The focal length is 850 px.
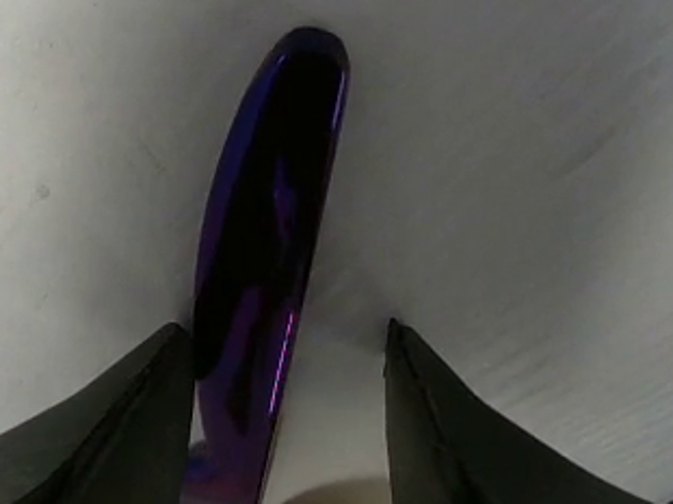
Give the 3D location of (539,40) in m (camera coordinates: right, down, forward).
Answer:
(0.026, -0.027, 0.107)

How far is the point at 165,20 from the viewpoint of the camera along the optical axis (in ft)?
0.347

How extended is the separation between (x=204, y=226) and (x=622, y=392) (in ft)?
0.272

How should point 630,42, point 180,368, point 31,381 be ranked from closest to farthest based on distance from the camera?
point 630,42 → point 180,368 → point 31,381

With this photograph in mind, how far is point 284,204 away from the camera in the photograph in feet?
0.400

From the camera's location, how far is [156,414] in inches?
4.50

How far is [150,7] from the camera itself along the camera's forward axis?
105 mm

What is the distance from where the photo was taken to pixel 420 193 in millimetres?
125

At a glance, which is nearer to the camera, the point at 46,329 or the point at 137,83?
the point at 137,83

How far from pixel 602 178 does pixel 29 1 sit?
0.266 feet

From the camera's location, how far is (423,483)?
0.096 meters

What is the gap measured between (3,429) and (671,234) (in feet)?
0.428

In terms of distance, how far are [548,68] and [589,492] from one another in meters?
0.055

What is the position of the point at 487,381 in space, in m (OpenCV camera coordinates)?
(0.028, 0.024, 0.155)

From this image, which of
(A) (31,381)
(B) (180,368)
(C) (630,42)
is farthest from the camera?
(A) (31,381)

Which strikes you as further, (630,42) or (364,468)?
(364,468)

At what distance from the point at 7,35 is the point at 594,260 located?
9.1cm

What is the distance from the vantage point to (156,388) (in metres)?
0.117

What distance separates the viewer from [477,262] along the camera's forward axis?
0.134 m

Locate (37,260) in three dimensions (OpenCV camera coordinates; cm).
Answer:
(-4.8, 0.1, 13.6)

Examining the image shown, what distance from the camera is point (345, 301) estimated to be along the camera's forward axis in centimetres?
14.1

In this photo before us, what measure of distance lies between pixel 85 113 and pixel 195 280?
3.3 cm

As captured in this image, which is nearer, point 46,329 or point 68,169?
point 68,169
